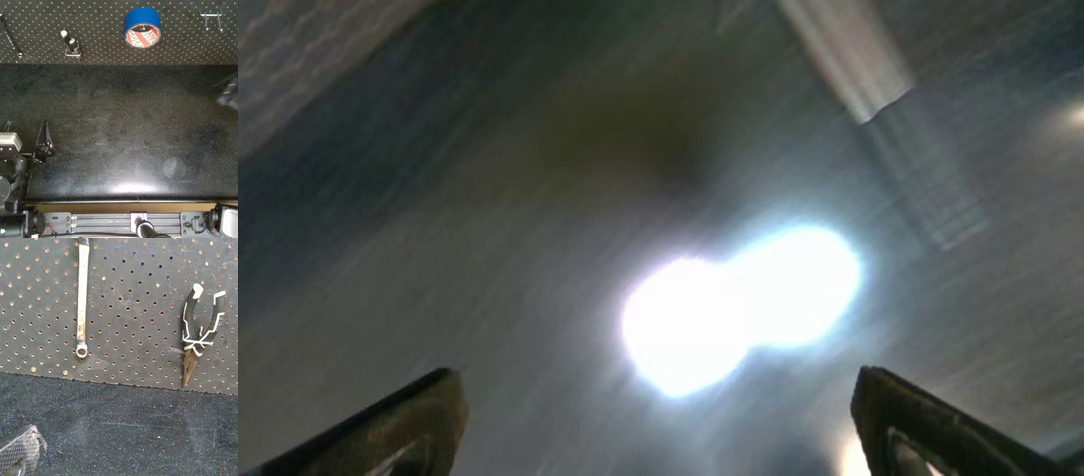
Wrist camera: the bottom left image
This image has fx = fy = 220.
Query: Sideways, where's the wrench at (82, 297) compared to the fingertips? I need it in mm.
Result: left: 96 mm
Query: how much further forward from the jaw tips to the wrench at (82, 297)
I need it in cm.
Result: 24.4 cm
